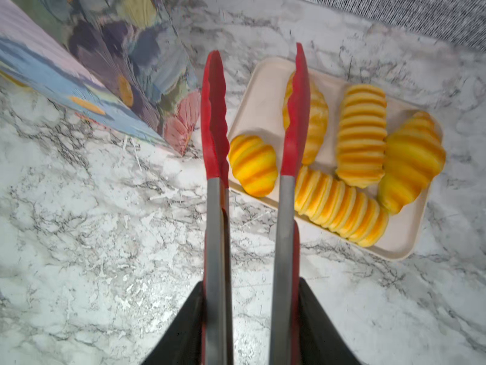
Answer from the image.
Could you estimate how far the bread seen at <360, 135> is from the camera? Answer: 286 millimeters, roughly.
